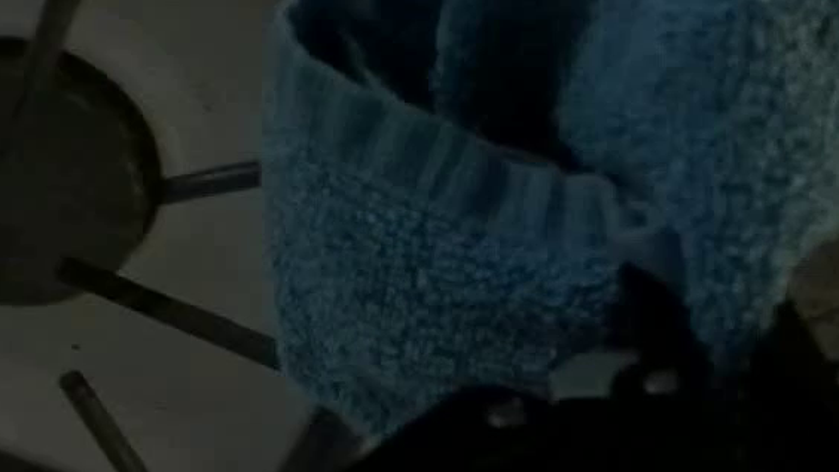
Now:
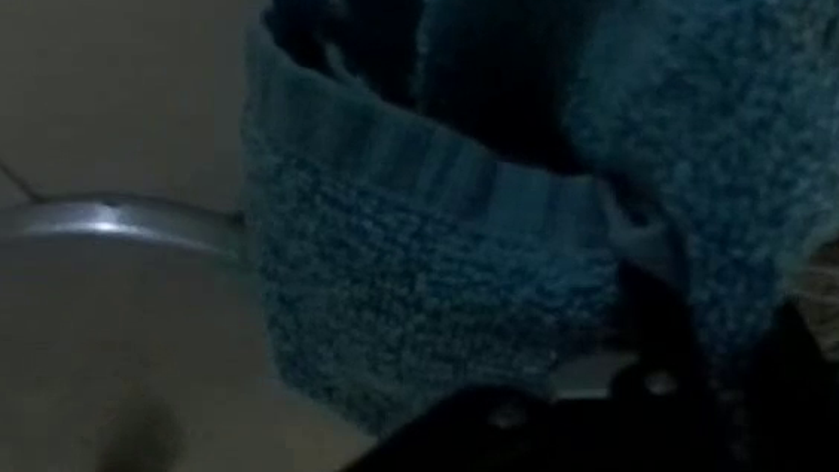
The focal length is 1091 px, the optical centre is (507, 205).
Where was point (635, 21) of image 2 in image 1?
moved
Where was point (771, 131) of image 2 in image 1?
moved
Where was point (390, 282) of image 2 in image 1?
moved
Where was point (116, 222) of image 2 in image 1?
out of view
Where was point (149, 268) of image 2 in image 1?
out of view
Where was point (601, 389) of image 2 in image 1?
on the gripper
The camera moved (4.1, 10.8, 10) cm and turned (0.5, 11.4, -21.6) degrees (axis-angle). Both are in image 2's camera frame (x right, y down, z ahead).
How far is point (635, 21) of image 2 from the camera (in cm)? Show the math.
Match in image 1: it moved, so can't triangulate
Depth by eye ≈ 13.5 cm
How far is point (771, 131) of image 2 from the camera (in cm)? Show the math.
Match in image 1: it moved, so can't triangulate
Depth by eye ≈ 13.0 cm
